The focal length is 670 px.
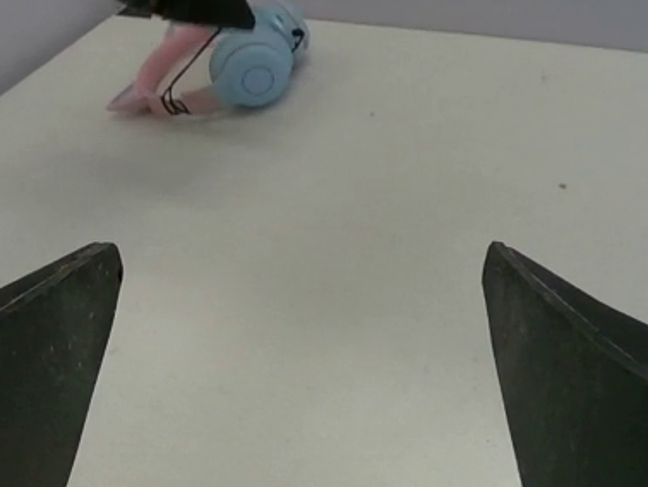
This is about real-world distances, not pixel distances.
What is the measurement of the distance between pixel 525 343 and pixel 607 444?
0.118ft

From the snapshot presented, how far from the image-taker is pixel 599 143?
570mm

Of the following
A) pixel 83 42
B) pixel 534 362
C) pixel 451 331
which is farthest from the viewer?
pixel 83 42

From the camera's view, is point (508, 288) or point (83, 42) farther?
point (83, 42)

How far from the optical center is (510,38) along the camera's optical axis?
71.4 cm

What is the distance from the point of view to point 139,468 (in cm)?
44.3

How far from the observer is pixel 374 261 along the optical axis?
528 mm

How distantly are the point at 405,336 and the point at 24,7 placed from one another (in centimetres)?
73.4

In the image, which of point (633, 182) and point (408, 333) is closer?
point (408, 333)

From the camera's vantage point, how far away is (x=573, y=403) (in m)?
0.102

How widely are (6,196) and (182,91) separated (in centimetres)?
21.9

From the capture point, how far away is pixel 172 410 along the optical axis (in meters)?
0.469

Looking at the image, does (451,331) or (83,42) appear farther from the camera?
(83,42)

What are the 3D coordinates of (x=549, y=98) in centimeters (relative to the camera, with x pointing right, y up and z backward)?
(21.4, 13.8, -62.7)

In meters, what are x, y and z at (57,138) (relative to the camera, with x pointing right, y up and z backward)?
(-0.303, 0.120, -0.755)

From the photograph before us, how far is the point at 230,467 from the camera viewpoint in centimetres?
43.1

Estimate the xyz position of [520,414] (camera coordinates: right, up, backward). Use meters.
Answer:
(0.037, -0.032, -0.129)

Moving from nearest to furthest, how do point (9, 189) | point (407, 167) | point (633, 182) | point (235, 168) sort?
point (633, 182) < point (407, 167) < point (235, 168) < point (9, 189)

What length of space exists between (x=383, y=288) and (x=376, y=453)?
0.129 metres

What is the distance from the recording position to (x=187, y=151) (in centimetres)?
68.4

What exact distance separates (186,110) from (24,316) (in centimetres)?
64.2

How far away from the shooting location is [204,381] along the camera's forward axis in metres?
0.481

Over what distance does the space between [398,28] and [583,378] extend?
735 millimetres
